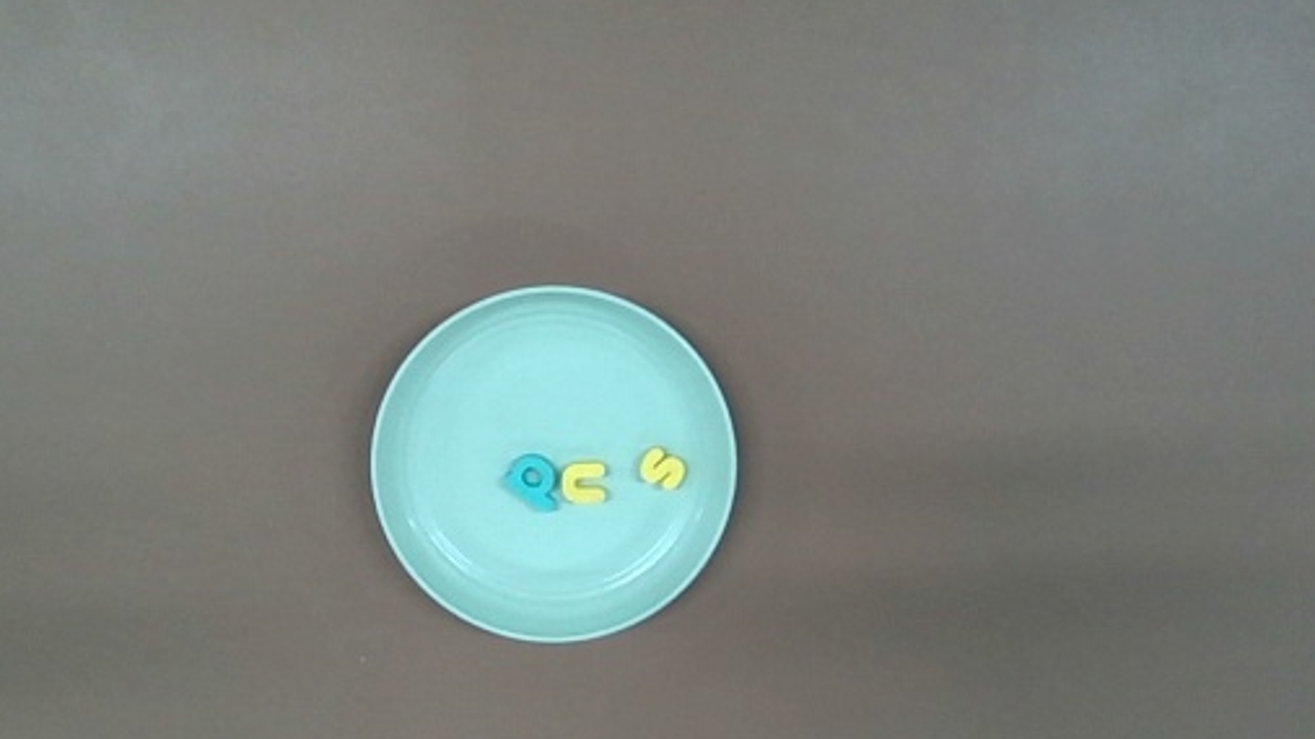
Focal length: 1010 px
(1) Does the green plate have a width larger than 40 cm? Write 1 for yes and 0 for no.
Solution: 0
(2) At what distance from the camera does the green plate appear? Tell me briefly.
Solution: The green plate lies at roughly 57.4 cm from the camera.
